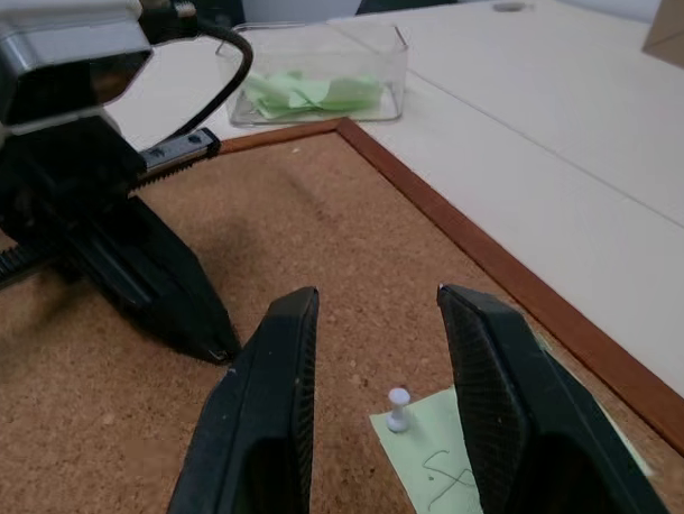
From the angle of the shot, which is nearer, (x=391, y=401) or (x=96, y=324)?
(x=391, y=401)

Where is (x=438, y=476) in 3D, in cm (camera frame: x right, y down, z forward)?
(2.9, 6.6, 13.1)

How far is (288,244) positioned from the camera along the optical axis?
0.715 feet

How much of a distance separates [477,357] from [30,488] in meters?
0.135

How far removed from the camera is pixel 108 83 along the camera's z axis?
139 millimetres

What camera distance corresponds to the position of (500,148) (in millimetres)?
327

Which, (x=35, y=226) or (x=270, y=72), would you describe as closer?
(x=35, y=226)

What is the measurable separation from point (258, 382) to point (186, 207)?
0.646ft

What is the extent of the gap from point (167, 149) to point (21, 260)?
0.069m

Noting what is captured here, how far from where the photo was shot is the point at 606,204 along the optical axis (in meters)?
0.269

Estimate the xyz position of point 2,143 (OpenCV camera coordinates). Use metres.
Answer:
(-0.115, -0.039, 0.147)

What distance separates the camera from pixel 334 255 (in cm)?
21.1

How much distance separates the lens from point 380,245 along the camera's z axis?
0.218 metres

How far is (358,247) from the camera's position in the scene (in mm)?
216

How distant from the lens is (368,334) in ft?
0.569

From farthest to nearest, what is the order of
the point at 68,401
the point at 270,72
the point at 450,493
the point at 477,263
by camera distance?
the point at 270,72 > the point at 477,263 > the point at 68,401 > the point at 450,493

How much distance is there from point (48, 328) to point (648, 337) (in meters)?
0.250

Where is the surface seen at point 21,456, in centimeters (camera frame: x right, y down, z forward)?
(-10.0, 6.2, 13.4)

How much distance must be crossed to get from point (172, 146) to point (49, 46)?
0.251ft

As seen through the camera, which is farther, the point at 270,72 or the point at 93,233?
the point at 270,72

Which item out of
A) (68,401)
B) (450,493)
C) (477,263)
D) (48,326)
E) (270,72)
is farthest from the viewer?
(270,72)

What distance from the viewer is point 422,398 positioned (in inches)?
5.96

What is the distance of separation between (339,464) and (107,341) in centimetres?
10.2
